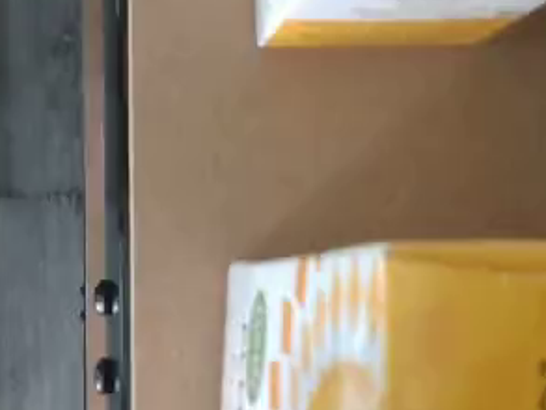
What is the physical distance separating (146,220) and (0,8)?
763mm

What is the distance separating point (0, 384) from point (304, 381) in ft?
2.715

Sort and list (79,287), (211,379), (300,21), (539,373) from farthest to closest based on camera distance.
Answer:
(79,287), (211,379), (300,21), (539,373)

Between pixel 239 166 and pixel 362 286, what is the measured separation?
0.417ft

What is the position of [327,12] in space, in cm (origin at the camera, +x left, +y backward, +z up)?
(-1.1, -22.0, 3.8)

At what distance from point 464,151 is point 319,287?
0.121 meters

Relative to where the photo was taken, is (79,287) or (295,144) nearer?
(295,144)

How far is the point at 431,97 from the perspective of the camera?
25.9 cm

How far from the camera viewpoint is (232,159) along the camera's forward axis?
0.251 meters

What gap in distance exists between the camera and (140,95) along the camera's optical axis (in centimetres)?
24.9

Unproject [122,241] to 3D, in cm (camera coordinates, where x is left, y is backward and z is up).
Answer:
(3.7, -27.2, -0.9)

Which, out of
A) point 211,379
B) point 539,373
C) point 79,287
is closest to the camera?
point 539,373

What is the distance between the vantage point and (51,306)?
948 mm

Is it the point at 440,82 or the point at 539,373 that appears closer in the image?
the point at 539,373

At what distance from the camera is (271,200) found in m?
0.252

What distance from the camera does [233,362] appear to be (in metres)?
0.224

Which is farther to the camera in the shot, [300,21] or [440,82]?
[440,82]

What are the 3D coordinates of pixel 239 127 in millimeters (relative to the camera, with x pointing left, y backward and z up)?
(7, -252, 17)

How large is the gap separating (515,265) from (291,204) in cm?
13.5

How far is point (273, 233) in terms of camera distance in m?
0.251

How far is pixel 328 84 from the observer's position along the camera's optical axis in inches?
10.07

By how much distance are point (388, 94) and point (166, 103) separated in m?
0.051

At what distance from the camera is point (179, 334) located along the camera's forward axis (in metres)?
0.247
